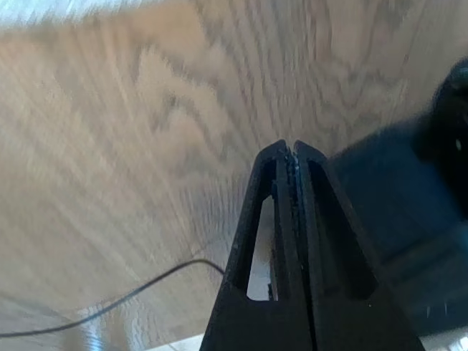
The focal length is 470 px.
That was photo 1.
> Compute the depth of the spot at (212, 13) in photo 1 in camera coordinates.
13.3 in.
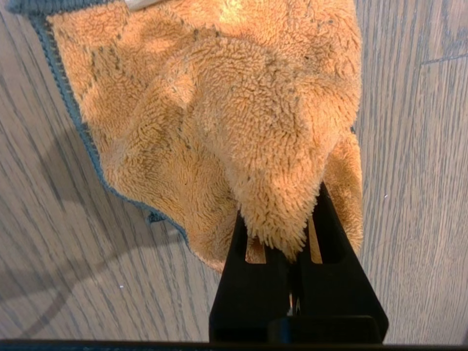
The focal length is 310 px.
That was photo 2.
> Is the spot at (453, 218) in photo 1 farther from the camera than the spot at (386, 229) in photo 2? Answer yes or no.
Yes.
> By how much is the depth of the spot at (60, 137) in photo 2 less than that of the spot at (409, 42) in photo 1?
11.3 in.
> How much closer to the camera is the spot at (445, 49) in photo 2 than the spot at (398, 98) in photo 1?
13.5 in.
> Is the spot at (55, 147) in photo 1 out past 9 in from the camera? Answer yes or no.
Yes.
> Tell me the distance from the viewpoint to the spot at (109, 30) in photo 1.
12.8 in.
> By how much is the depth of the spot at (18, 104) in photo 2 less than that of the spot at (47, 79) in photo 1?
8.4 in.
